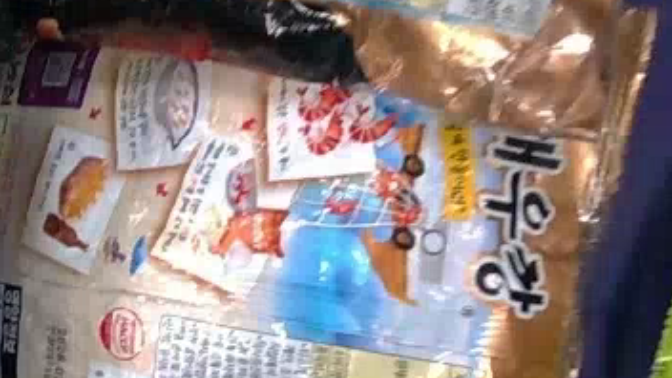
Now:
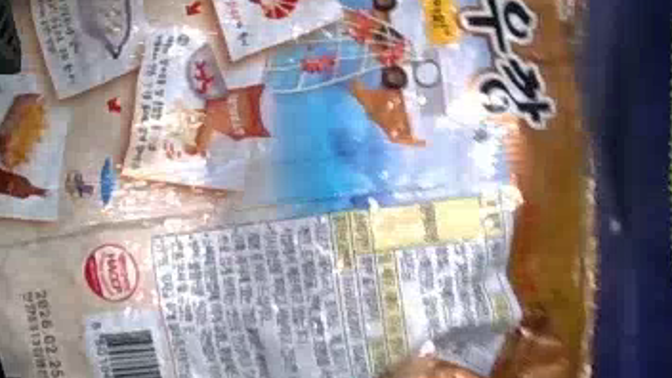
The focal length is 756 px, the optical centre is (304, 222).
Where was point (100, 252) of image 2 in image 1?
[117, 313]
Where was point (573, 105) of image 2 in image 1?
[568, 301]
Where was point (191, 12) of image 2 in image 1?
[246, 127]
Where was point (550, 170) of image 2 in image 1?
[526, 358]
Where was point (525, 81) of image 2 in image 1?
[525, 270]
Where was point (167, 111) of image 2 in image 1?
[202, 209]
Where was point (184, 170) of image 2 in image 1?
[203, 265]
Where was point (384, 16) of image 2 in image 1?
[409, 180]
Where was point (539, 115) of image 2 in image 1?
[529, 306]
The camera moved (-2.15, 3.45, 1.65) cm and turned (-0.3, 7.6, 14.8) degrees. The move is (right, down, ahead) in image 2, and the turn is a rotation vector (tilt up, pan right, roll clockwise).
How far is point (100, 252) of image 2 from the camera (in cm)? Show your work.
Same point in image 1: (117, 313)
Lens distortion: small
With the camera's turn undone = (117, 313) rotated by (0.3, -7.6, -14.8) degrees = (38, 372)
Disparity in y = 372 - 252 = 120 px
Pixels from centre = 372 - 222 = 150 px
Depth = (focal length * move down - pixels from centre * move ahead) / disparity = (756 * 3.45 - 150 * 1.65) / 120 = (2608.2 - 247.5) / 120 = 2360.7 / 120 = 19.7 cm
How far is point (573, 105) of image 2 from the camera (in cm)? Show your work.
Same point in image 1: (568, 301)
Lens distortion: small
With the camera's turn undone = (568, 301) rotated by (0.3, -7.6, -14.8) degrees = (471, 239)
Disparity in y = 239 - 105 = 134 px
Pixels from centre = 239 - 222 = 17 px
Depth = (focal length * move down - pixels from centre * move ahead) / disparity = (756 * 3.45 - 17 * 1.65) / 134 = (2608.2 - 28.05) / 134 = 2580.15 / 134 = 19.3 cm
